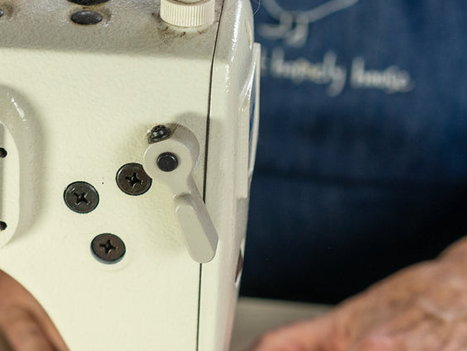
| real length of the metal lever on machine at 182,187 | 0.055 meters |
